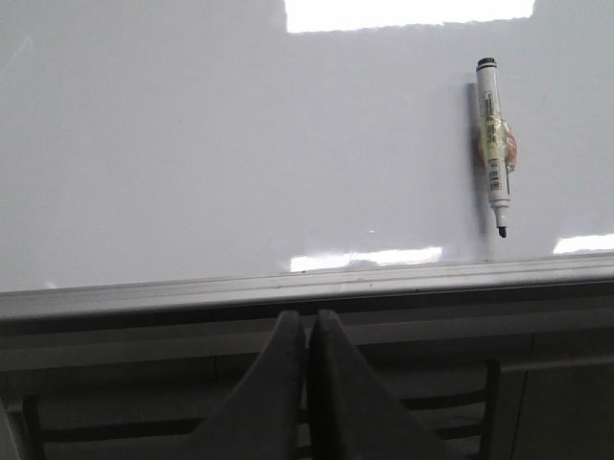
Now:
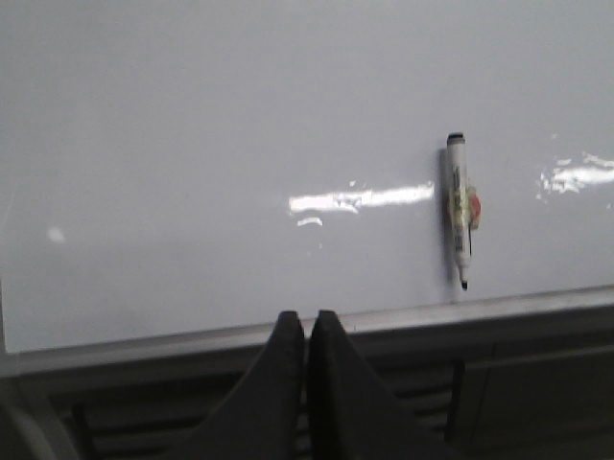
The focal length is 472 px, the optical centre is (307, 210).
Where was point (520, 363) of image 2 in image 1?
[569, 363]
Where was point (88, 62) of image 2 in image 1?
out of view
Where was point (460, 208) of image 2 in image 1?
[495, 139]
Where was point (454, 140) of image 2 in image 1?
[484, 65]
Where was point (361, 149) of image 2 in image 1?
[375, 82]
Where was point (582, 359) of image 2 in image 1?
out of view
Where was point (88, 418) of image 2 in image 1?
[38, 411]
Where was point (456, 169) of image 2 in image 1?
[488, 96]
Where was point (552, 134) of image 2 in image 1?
[593, 71]
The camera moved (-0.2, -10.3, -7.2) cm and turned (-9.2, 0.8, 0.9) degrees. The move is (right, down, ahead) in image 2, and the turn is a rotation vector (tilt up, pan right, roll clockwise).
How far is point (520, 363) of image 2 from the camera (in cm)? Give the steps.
Same point in image 1: (569, 363)
Lens distortion: small
With the camera's turn undone = (569, 363) rotated by (9.2, -0.8, -0.9) degrees = (553, 278)
Parallax in y = 278 − 363 = -85 px
Pixels from centre = 278 − 210 = 68 px
Depth = (focal length × move down − pixels from centre × move ahead) ÷ parallax = (472 × (-10.3) − 68 × (-7.2)) ÷ (-85) = (-4861.6 − (-489.6)) ÷ (-85) = -4372 ÷ (-85) = 51.4 cm
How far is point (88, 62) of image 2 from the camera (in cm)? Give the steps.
Same point in image 1: out of view, so can't triangulate
Depth ≈ 39.7 cm
